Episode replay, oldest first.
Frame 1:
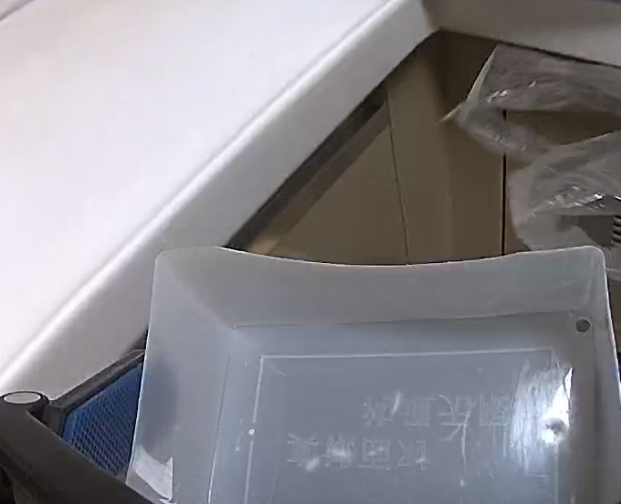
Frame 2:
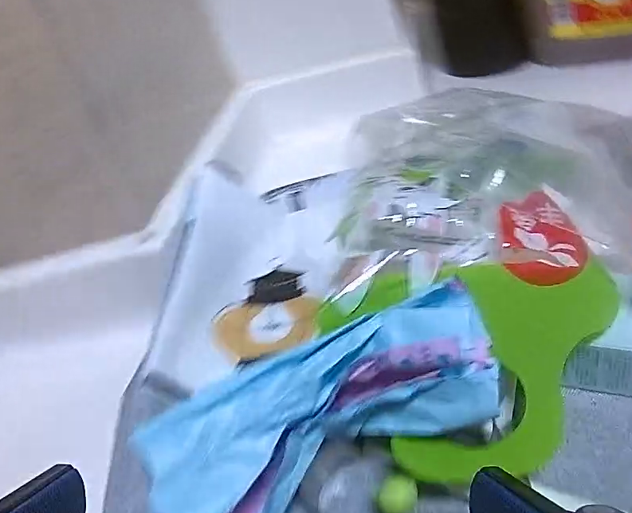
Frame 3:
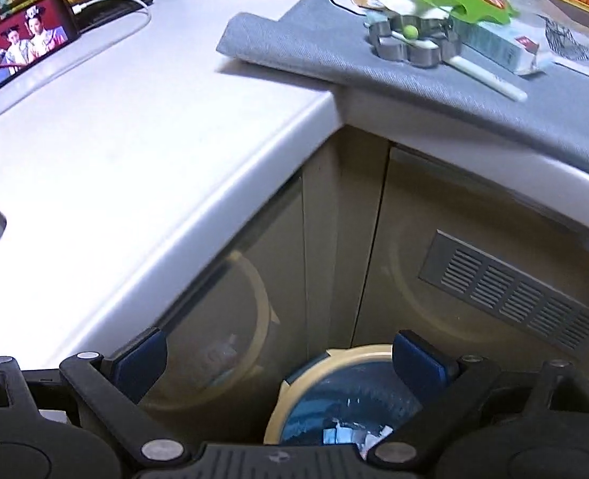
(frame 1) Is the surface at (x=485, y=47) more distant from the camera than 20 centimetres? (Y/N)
Y
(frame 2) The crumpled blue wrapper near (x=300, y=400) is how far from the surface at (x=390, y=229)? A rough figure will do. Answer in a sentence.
distance from the surface at (x=390, y=229) to the crumpled blue wrapper near (x=300, y=400) is roughly 8 centimetres
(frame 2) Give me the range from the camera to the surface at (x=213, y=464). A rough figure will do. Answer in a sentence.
Relative to the camera, the surface at (x=213, y=464) sits at a depth of 19 centimetres.
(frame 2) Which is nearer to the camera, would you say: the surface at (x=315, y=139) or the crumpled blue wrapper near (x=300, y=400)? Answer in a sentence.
Comparing the surface at (x=315, y=139) and the crumpled blue wrapper near (x=300, y=400), the smaller distance from the camera belongs to the crumpled blue wrapper near (x=300, y=400).
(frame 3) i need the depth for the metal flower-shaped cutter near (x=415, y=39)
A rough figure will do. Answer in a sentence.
The camera is separated from the metal flower-shaped cutter near (x=415, y=39) by 30 centimetres.
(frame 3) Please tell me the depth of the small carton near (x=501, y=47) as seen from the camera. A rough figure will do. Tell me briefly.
The depth of the small carton near (x=501, y=47) is 30 centimetres.
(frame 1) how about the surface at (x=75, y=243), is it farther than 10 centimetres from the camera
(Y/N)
Y
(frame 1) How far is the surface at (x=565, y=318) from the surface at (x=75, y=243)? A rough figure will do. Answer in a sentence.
The Euclidean distance from the surface at (x=565, y=318) to the surface at (x=75, y=243) measures 20 centimetres.
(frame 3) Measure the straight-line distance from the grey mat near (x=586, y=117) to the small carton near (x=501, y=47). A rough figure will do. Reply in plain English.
Straight-line distance, the grey mat near (x=586, y=117) to the small carton near (x=501, y=47): 10 centimetres.
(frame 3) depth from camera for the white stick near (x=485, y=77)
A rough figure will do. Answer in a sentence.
From where the picture was taken, the white stick near (x=485, y=77) is about 27 centimetres away.
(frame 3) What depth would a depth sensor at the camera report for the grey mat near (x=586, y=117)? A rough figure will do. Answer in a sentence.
Seen from the camera, the grey mat near (x=586, y=117) lies at a depth of 26 centimetres.
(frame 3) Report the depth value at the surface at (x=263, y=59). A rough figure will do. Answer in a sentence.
From the lens, the surface at (x=263, y=59) is about 28 centimetres away.
